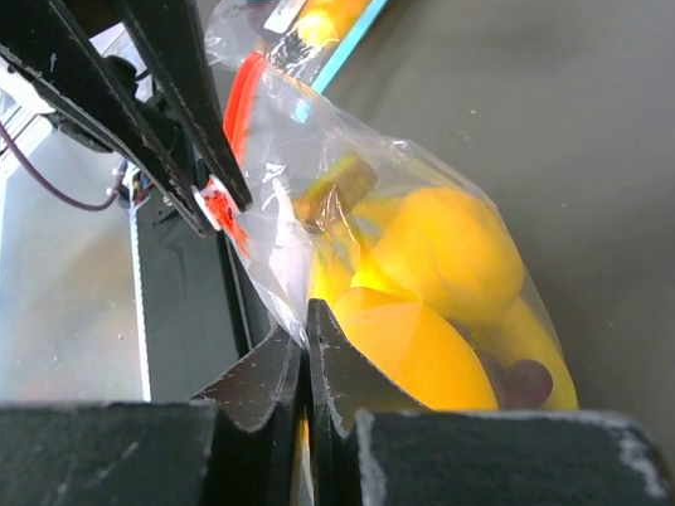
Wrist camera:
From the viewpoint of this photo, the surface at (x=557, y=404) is 10.4 inches away.
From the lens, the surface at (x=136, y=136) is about 5.1 inches away.
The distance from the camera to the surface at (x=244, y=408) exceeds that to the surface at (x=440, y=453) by 1.6 inches.
